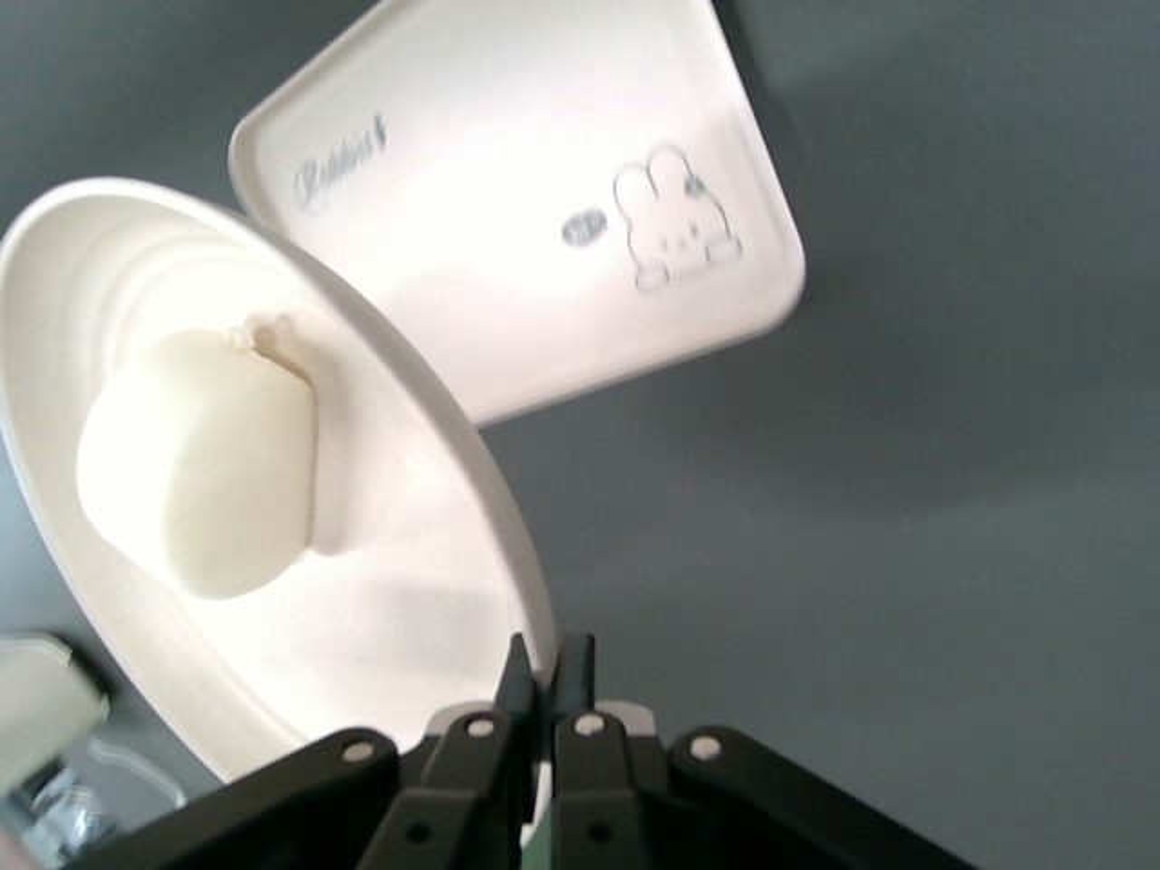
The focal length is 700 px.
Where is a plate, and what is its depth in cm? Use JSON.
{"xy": [385, 629], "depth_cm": 18.6}
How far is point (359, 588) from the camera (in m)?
0.186
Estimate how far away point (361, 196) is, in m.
0.401
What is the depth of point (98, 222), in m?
0.157
